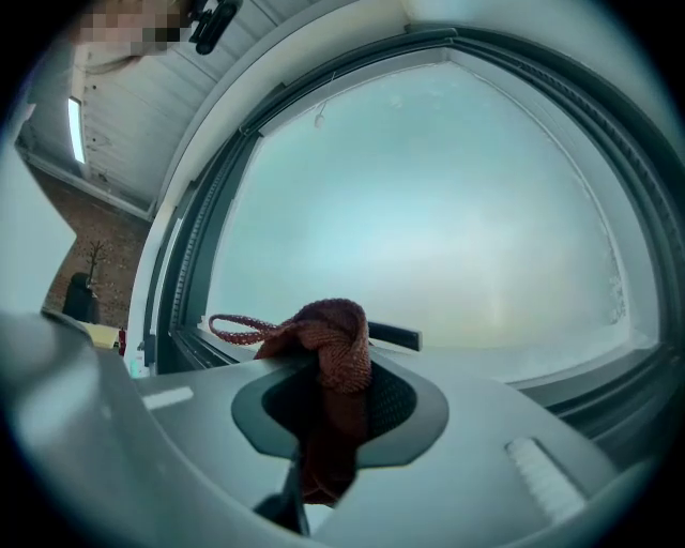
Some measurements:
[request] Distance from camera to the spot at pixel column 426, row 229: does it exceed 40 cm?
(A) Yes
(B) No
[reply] (B) No
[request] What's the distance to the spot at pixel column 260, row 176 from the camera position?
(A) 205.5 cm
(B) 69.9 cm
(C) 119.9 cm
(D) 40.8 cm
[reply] (D) 40.8 cm
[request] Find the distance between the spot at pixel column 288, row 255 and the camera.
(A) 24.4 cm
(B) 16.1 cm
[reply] (A) 24.4 cm
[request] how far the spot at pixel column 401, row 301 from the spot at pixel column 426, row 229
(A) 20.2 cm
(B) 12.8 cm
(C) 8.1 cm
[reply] (C) 8.1 cm
